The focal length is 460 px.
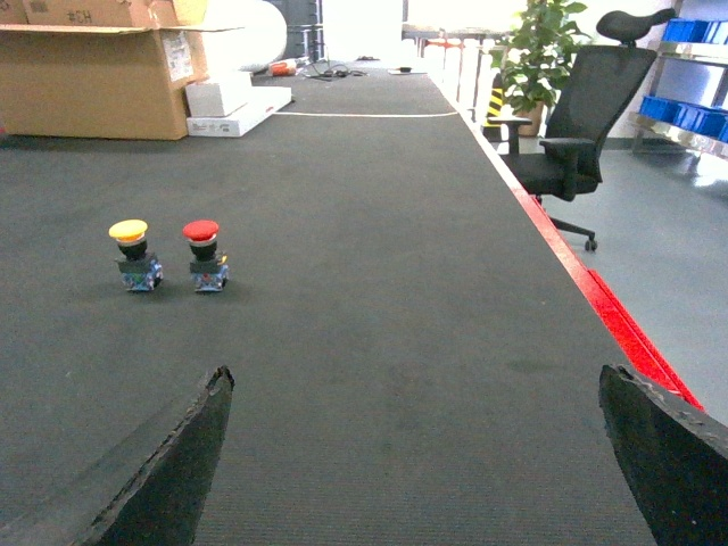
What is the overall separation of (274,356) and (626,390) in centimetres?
37.9

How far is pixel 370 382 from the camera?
1.343ft

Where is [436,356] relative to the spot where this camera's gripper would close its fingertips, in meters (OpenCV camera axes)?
(0.053, 0.049, 0.340)

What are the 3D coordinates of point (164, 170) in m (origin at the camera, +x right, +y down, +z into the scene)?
(-0.428, -0.234, 0.943)

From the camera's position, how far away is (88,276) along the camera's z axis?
56.4 cm

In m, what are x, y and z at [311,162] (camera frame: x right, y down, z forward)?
(-0.132, -0.265, 1.000)

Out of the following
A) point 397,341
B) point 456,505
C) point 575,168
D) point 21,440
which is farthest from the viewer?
point 575,168

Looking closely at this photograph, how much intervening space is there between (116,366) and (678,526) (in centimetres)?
45.3

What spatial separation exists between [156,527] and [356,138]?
117.9 centimetres

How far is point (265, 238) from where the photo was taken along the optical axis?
2.204 feet

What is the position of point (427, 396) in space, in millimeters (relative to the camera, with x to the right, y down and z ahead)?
(48, 99, 395)

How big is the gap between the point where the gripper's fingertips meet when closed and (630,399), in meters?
0.044

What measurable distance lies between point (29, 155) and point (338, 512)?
3.680 ft

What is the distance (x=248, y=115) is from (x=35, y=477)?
42.33 inches

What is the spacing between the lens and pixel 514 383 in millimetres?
411

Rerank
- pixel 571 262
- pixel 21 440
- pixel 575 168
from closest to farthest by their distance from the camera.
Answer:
pixel 21 440
pixel 571 262
pixel 575 168

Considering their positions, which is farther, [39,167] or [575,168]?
[575,168]

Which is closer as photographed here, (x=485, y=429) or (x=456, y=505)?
(x=456, y=505)

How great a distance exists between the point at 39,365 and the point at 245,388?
0.201m

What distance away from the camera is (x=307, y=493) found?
31.8cm

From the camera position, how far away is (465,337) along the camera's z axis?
1.542 ft

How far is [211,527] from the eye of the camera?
0.977ft

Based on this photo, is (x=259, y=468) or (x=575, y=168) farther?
(x=575, y=168)

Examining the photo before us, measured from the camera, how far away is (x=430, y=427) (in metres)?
0.366

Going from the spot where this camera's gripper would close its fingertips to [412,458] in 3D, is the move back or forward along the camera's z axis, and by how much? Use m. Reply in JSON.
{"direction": "forward", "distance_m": 0.240}

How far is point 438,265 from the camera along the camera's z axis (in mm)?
605

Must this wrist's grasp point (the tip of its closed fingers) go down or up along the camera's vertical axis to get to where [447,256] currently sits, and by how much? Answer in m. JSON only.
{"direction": "up", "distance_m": 0.059}
